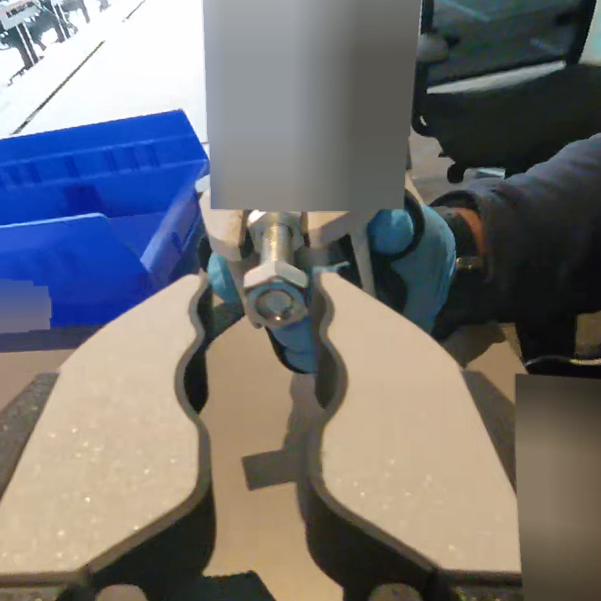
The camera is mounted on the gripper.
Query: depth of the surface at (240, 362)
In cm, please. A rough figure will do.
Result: approximately 36 cm
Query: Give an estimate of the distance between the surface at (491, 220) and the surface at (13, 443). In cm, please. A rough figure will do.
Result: approximately 31 cm
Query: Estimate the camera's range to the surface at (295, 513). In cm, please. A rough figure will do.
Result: approximately 26 cm
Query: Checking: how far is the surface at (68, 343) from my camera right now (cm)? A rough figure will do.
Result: approximately 41 cm
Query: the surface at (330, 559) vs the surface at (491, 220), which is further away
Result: the surface at (491, 220)
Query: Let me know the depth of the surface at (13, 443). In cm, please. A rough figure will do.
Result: approximately 7 cm
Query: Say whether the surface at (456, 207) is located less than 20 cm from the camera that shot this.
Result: no
